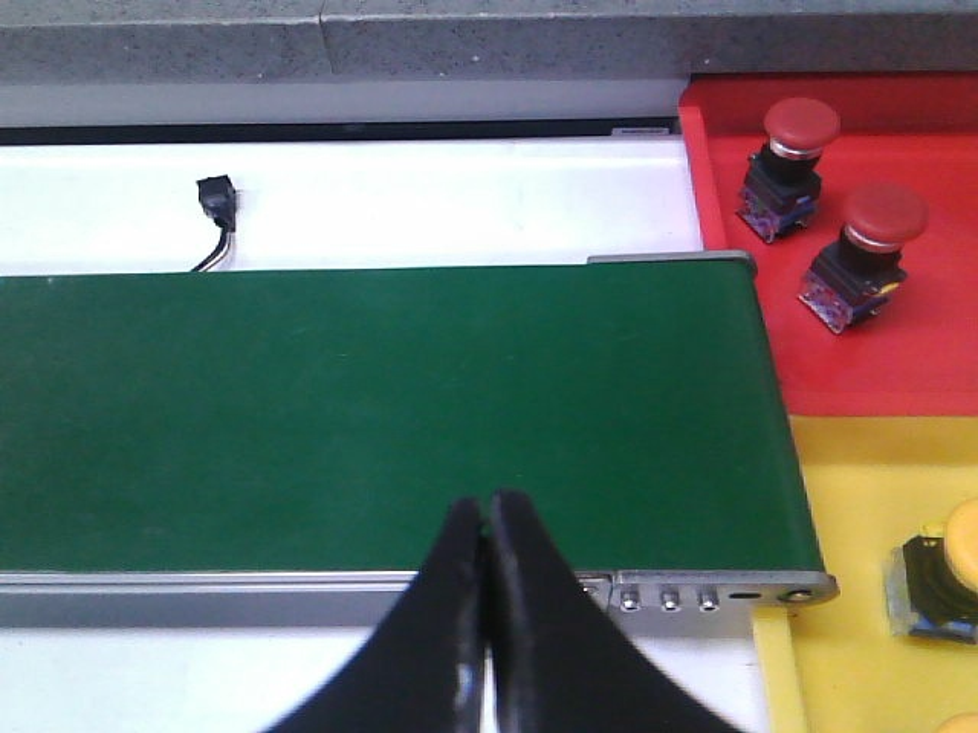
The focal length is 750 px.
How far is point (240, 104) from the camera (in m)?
0.514
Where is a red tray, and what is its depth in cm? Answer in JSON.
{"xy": [908, 362], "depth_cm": 39.6}
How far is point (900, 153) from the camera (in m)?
0.487
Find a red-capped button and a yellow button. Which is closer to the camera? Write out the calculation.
Red-capped button: at (803, 122), depth ≈ 39.8 cm
Yellow button: at (963, 523), depth ≈ 27.2 cm
Depths: 27.2 < 39.8
Closer: yellow button
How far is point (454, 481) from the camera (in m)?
0.300
